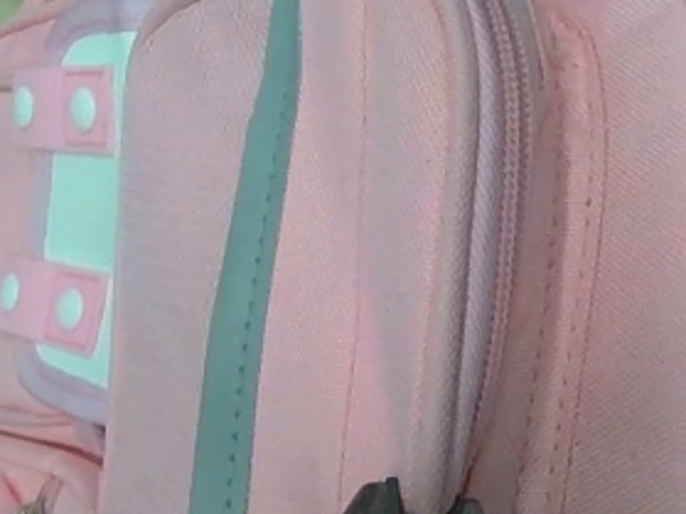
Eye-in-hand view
Distance from camera: which is greater, the spot at (382,505) or the spot at (234,436)?
spot at (234,436)
For this image, determine the depth of the spot at (215,461). Measure in inches. Round it. Just the number.
7
Of the spot at (433,303) and the spot at (212,232), which one is farther from the camera?
spot at (212,232)
What is the depth value of the spot at (485,431)? Measure in inches. Round it. Just the number.
6
Estimate the true distance between the spot at (215,461) and the spot at (328,507). Measure in inches. Round it. Just the number.
1
dist the spot at (234,436) to the spot at (485,431)? Measure in inches. Round it. Just the number.
2
The spot at (328,507) closer than 10 inches to the lens?
Yep.
